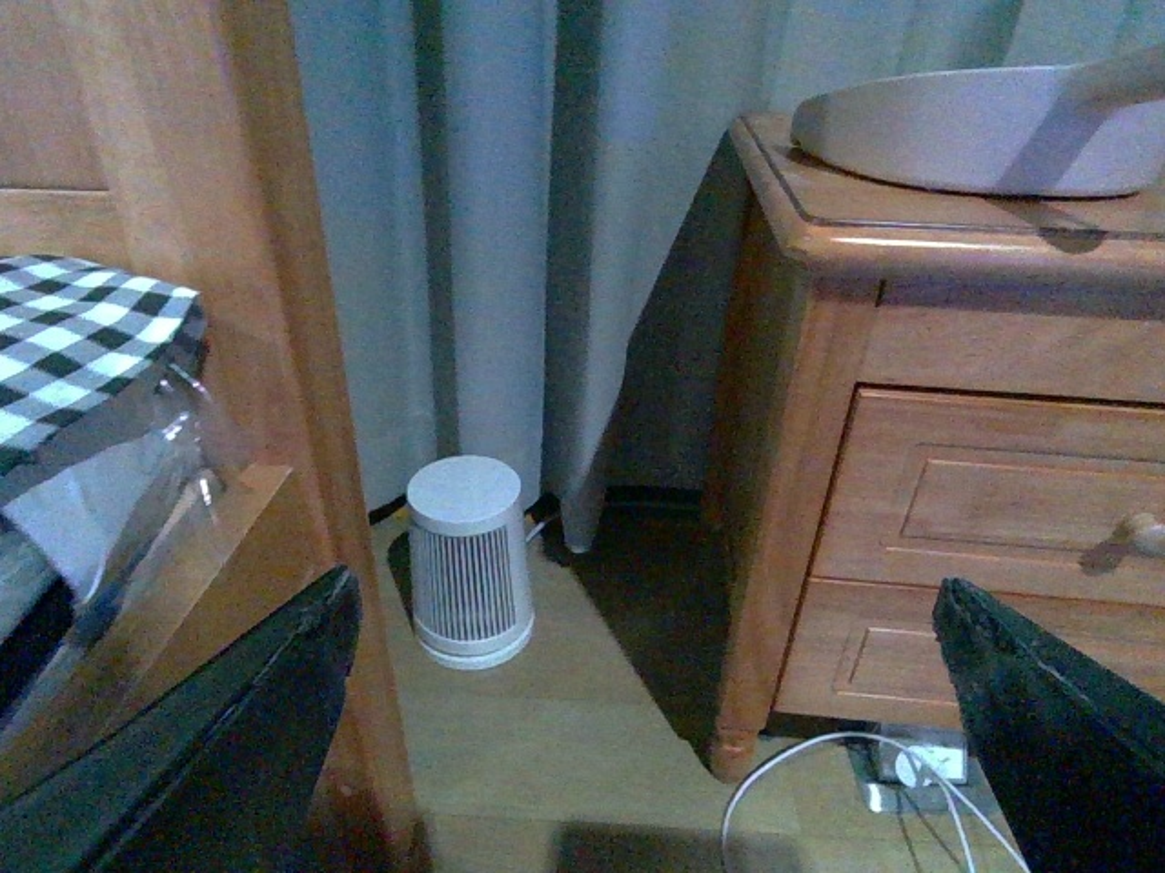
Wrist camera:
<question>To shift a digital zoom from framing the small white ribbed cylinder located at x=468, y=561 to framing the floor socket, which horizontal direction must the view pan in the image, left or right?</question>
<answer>Right</answer>
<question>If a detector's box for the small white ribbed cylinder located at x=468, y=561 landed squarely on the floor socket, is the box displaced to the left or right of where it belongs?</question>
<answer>Right</answer>
